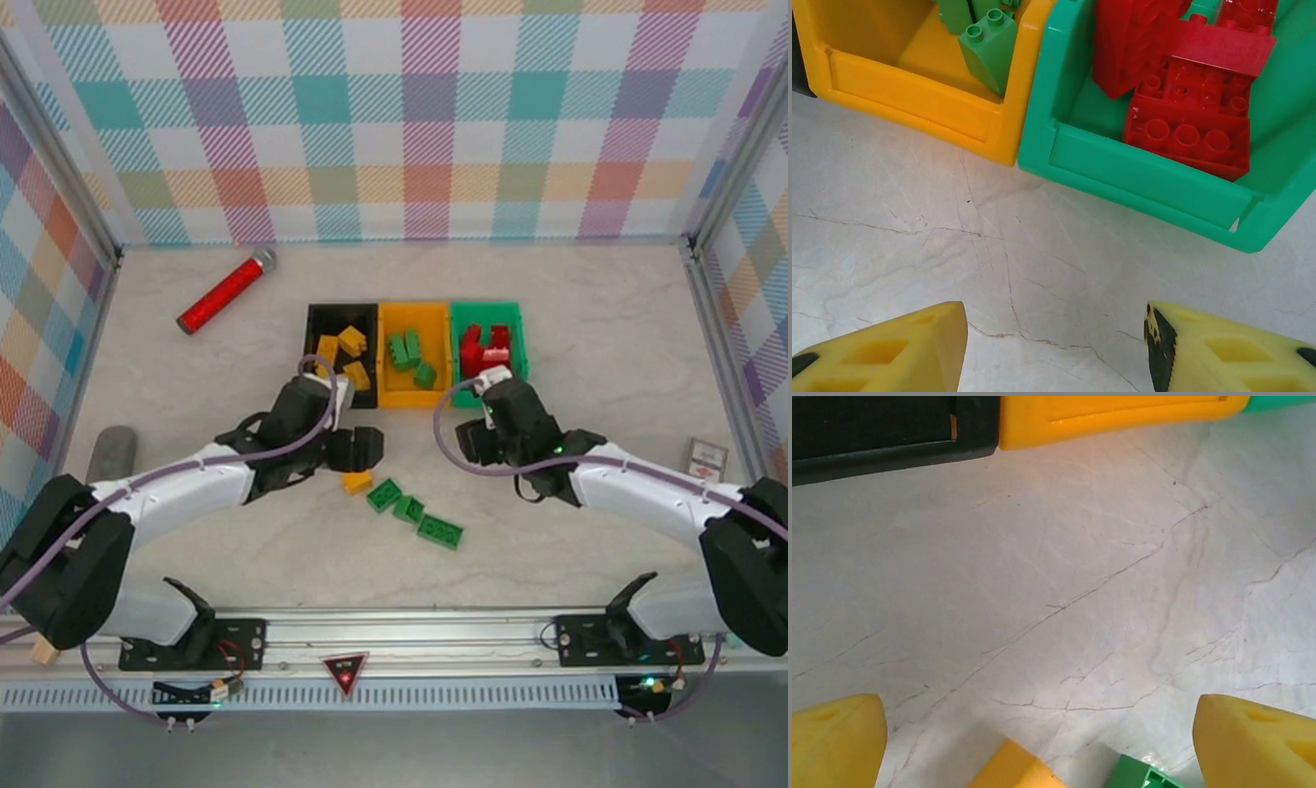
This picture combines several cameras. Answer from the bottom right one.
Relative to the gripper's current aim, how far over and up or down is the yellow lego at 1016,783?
left by 0.7 centimetres, down by 4.1 centimetres

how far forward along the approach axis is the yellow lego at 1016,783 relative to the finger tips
1.4 centimetres

